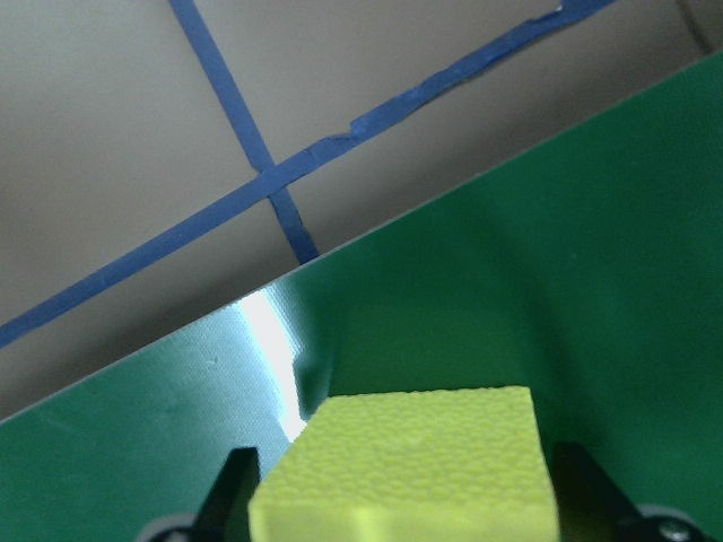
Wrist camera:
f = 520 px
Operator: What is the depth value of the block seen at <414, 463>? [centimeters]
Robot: 11.8
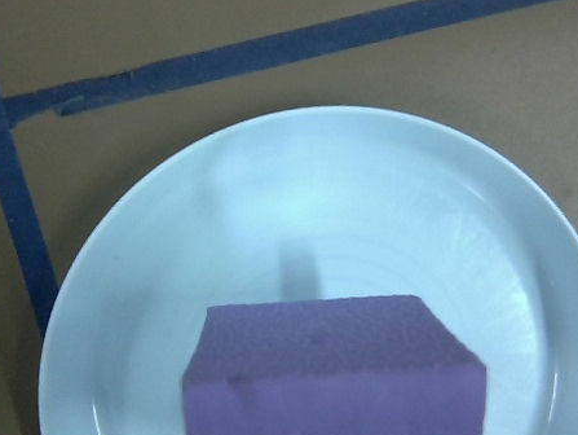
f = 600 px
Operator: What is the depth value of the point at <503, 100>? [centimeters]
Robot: 21.9
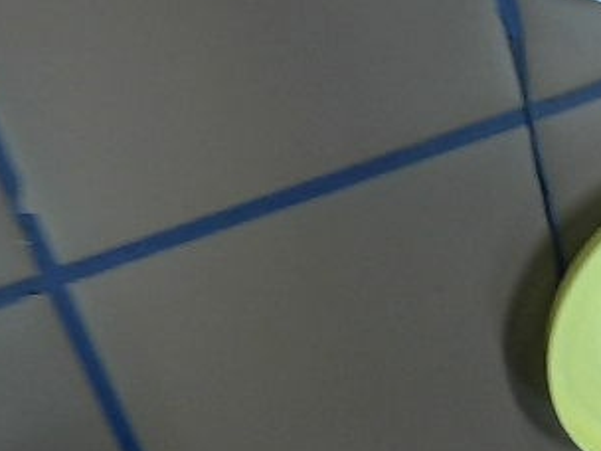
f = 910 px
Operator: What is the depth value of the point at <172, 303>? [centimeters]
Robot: 45.2
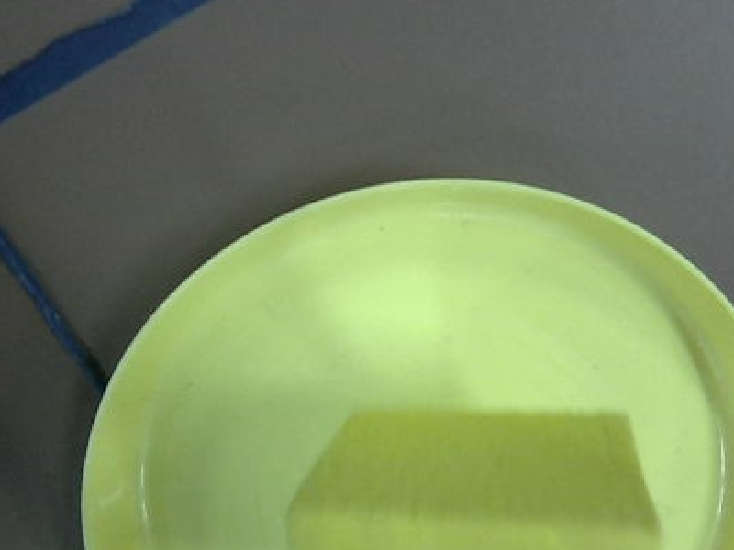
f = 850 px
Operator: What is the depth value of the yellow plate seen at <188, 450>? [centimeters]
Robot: 23.2
